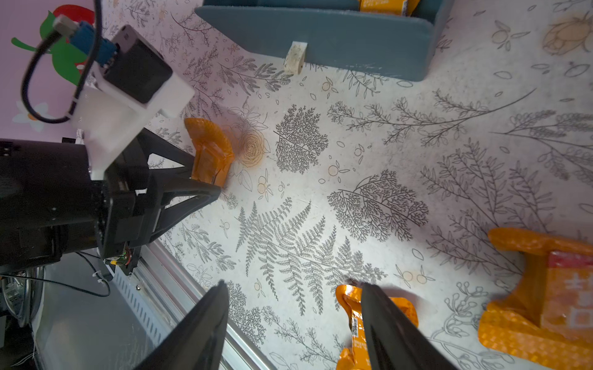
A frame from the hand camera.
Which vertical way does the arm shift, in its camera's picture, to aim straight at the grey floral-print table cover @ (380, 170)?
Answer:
up
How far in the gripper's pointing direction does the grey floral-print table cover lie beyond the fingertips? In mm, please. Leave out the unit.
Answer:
93
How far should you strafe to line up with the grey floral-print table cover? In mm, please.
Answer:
70 to the right
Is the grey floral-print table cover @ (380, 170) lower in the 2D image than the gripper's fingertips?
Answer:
no
